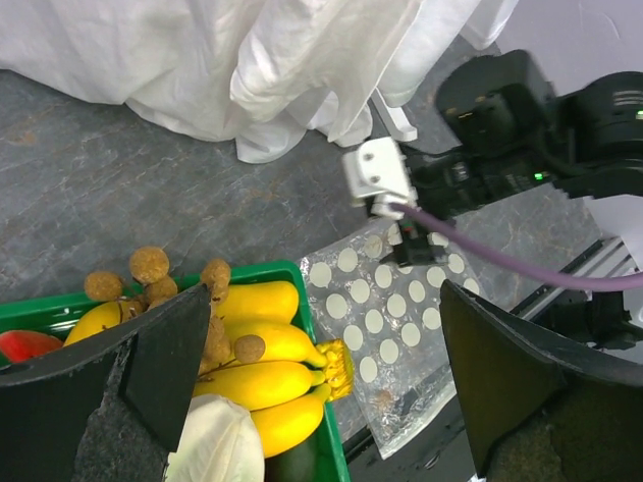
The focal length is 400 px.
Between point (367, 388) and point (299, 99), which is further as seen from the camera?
point (367, 388)

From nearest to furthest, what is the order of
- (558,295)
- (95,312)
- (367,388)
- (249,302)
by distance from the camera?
(95,312)
(249,302)
(367,388)
(558,295)

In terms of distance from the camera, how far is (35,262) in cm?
37.6

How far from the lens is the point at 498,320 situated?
10.4cm

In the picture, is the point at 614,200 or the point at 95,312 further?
the point at 614,200

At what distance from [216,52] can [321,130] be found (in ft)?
0.87

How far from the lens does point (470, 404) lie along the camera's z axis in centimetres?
11.6

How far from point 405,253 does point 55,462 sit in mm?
317

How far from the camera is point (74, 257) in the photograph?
1.283 ft

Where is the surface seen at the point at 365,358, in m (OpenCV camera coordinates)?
(0.054, 0.143, 0.486)

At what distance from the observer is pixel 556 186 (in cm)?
31.0

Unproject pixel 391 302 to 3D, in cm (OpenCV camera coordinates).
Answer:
(9.3, 8.1, 52.7)

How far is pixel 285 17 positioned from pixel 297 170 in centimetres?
27.7

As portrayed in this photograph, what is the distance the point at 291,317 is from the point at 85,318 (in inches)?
7.01

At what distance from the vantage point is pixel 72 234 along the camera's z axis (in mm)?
396

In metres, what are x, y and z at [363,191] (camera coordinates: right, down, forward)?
(0.033, -0.039, 0.313)

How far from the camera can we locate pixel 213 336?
0.29 metres

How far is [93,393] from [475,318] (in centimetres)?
9.5

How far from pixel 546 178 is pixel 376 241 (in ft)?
0.77

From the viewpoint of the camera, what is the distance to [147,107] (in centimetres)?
42.0

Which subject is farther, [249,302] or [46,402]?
[249,302]

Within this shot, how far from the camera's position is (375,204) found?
312 mm

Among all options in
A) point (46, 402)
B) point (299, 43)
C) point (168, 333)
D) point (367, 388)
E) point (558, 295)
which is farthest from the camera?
point (558, 295)
